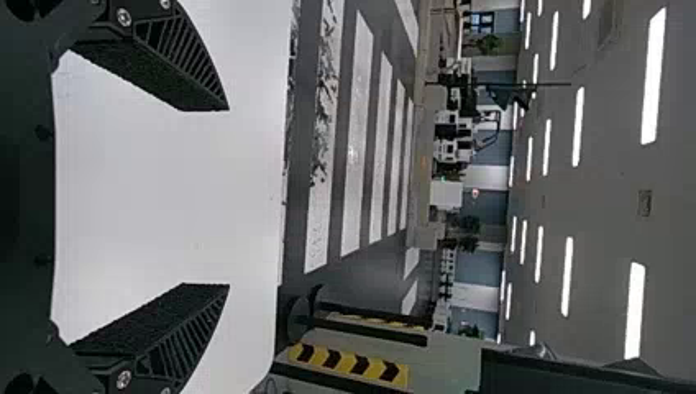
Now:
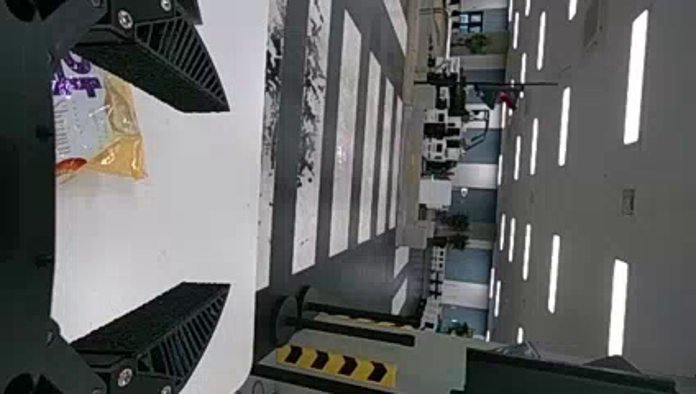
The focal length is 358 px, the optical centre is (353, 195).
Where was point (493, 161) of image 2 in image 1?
[504, 163]
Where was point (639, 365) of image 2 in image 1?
[659, 368]
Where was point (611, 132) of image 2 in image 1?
[627, 132]
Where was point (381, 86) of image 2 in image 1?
[392, 86]
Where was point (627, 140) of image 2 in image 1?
[645, 140]
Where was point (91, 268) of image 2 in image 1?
[128, 255]
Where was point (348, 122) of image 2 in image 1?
[360, 122]
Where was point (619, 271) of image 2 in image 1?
[636, 275]
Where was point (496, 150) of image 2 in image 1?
[508, 151]
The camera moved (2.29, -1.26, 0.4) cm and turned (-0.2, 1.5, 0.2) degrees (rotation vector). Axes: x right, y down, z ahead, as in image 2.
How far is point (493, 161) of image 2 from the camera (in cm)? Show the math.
Match in image 1: (504, 163)
Lens distortion: small
With the camera's turn undone = (504, 163) rotated by (0.2, -1.5, -0.2) degrees = (493, 162)
Shift in y = 162 - 161 = 1 px, too small to triangulate
Depth by eye ≈ 1189.0 cm
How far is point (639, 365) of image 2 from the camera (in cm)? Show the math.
Match in image 1: (659, 368)
Lens distortion: small
With the camera's turn undone = (659, 368) rotated by (0.2, -1.5, -0.2) degrees = (643, 362)
Shift in x = 643 - 639 = 4 px, too small to triangulate
Depth by eye ≈ 304.7 cm
